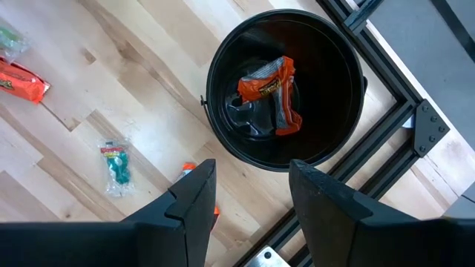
Query: Which side of the black cup near (341, 133) do I put my fingers on to slide it farther from the gripper, right or left, in the camera view? Format: JSON
Result: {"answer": "left"}
Query: If the gripper was sweeping leftward in the camera view to line up with the black cup near (341, 133) and stopped now, which describes its error, overshot or stopped short? Format: JSON
Result: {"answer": "overshot"}
